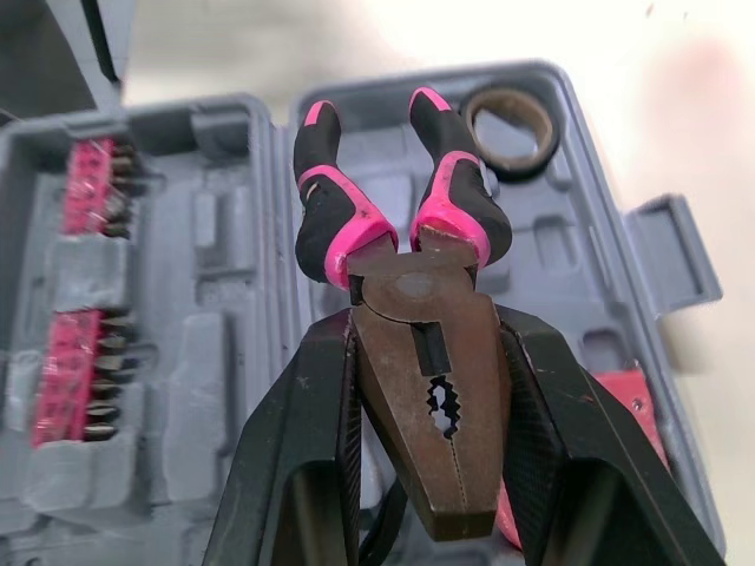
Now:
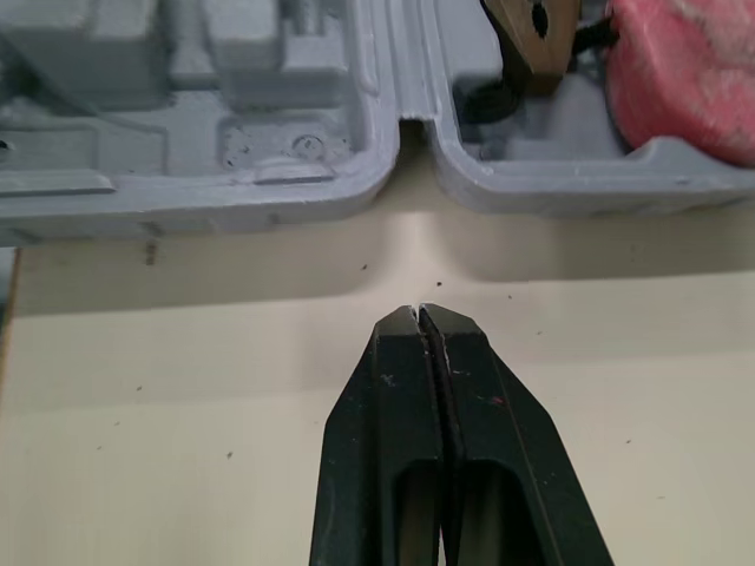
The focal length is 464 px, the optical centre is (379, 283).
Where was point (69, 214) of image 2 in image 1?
out of view
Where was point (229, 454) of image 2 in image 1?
out of view
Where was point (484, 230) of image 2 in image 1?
out of view
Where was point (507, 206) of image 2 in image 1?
out of view
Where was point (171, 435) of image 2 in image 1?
out of view
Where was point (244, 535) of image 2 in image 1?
out of view
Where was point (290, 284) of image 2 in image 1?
out of view
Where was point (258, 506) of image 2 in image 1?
out of view
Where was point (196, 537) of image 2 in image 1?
out of view
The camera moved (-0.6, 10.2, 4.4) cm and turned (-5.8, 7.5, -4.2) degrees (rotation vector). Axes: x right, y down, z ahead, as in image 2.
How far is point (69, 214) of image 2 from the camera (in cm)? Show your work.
Same point in image 1: out of view, so can't triangulate
Depth by eye ≈ 9.1 cm
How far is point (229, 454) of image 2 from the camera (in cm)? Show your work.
Same point in image 1: out of view, so can't triangulate
Depth by eye ≈ 10.1 cm
